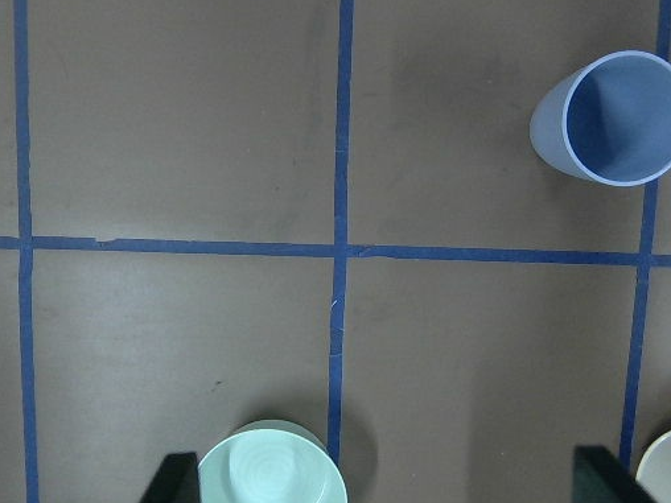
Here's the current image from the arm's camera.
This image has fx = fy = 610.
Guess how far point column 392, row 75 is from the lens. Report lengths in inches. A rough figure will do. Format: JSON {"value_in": 18}
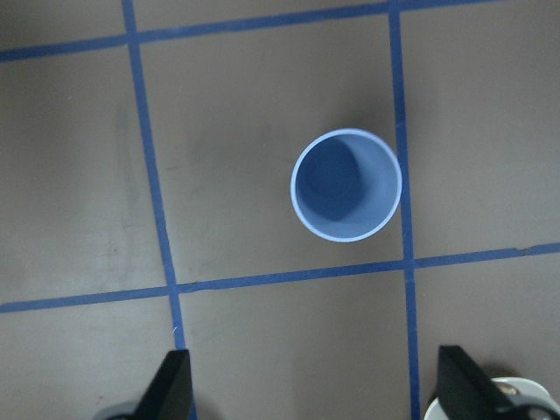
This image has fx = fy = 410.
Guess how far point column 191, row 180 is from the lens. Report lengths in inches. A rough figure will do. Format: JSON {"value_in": 15}
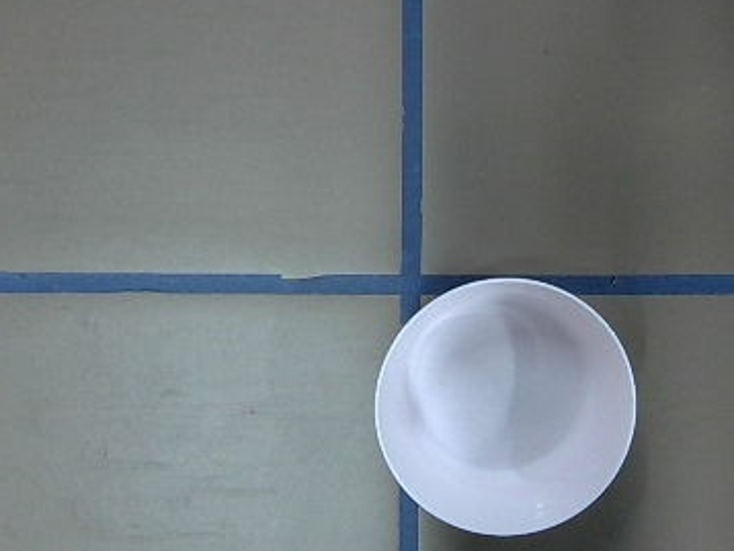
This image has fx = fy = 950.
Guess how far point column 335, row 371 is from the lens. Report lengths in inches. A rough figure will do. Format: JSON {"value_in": 19}
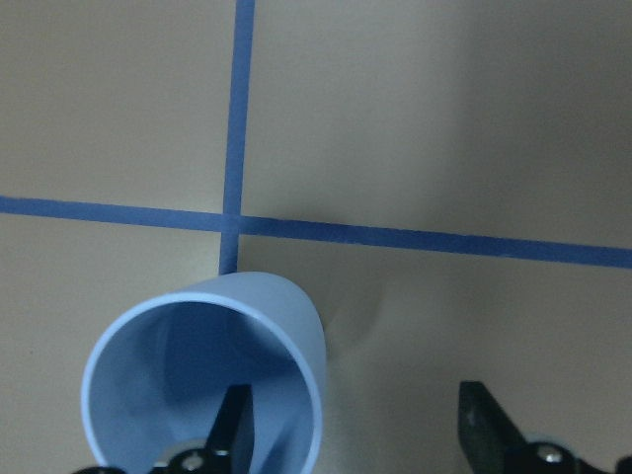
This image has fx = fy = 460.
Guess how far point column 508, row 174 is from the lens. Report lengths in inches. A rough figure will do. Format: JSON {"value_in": 9}
